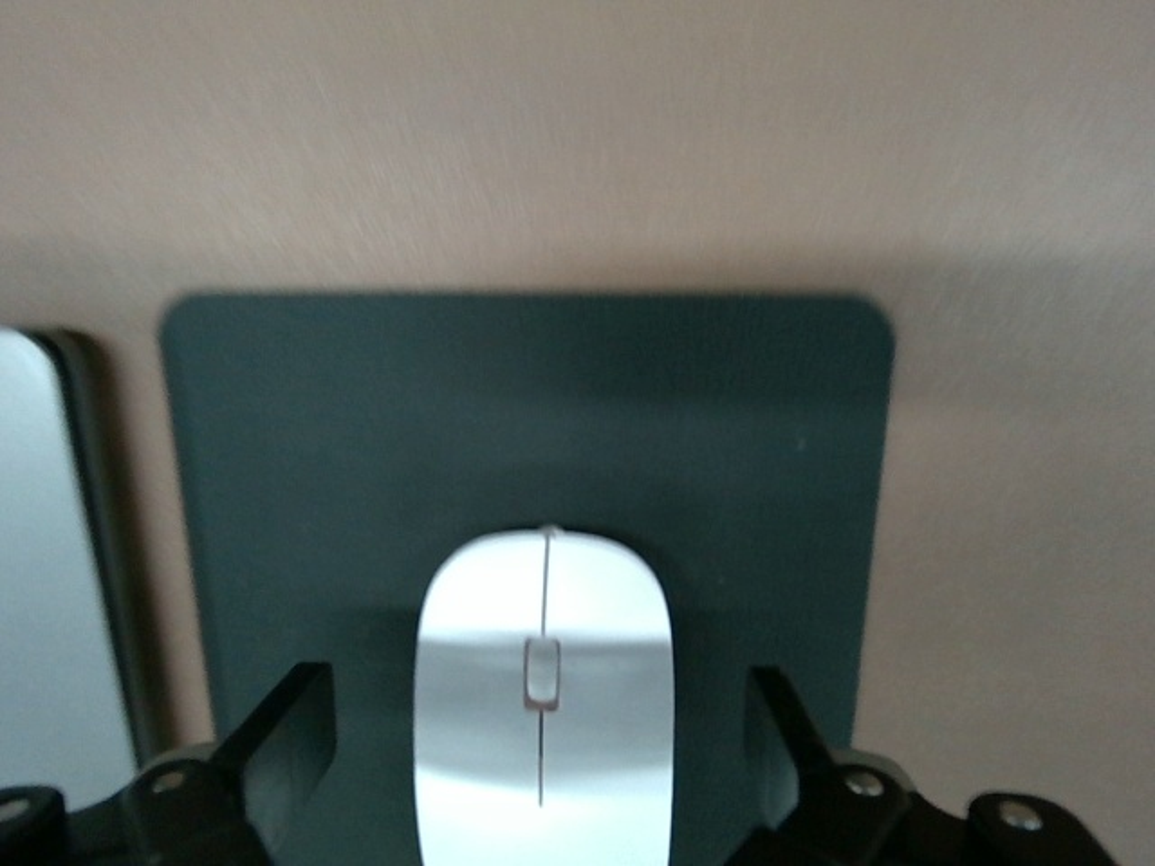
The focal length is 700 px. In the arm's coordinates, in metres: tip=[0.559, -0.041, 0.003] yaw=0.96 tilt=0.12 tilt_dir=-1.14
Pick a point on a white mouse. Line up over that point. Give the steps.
White mouse: at (545, 695)
Where the gripper would land: (539, 705)
Offset right in the image ~ 0.003 m
Offset up in the image ~ 0.007 m
Image right, in the arm's axes = (cos(yaw), sin(yaw)) = (cos(0.96), sin(0.96)) = (0.574, 0.819)
Image up, in the arm's axes = (-sin(yaw), cos(yaw)) = (-0.819, 0.574)
Move = offset right * image right + offset up * image up = 0.003 * (0.574, 0.819) + 0.007 * (-0.819, 0.574) = (-0.004, 0.006) m
Goal = tip + move = (0.559, -0.041) + (-0.004, 0.006) = (0.555, -0.035) m
Length of the move = sqrt((-0.004)**2 + 0.006**2) = 0.007 m
Lined up before the move (within 0.02 m)? 0.007 < 0.02, so yes
